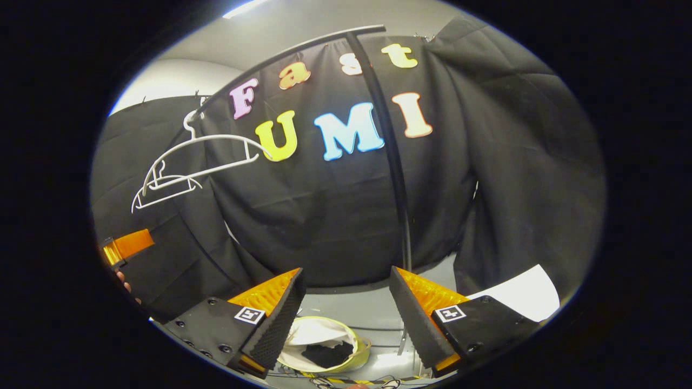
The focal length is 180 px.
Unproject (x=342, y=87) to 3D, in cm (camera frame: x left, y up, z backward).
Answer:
(2.7, 73.7, -81.7)

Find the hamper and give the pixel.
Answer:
(308,335)

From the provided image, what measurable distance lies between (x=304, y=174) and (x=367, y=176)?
0.371 meters

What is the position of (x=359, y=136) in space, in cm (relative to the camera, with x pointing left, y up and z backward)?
(-6.9, 38.7, -89.0)

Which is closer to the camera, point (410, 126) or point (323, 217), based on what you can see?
point (410, 126)

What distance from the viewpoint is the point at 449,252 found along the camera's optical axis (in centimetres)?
113.8

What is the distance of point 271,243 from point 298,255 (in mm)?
206

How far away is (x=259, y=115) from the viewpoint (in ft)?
3.111

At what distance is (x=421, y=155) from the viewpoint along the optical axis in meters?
0.848

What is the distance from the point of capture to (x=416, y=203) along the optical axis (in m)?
0.943

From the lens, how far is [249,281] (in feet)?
3.323

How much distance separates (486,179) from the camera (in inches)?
25.05

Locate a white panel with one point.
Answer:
(521, 294)

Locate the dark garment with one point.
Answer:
(327, 354)

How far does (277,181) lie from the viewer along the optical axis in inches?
39.73

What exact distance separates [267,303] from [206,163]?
1.463m

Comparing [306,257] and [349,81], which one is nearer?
[349,81]

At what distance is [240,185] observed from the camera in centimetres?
100.6

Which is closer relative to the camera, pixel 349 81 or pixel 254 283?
pixel 349 81

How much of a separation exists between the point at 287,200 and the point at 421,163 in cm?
82.3
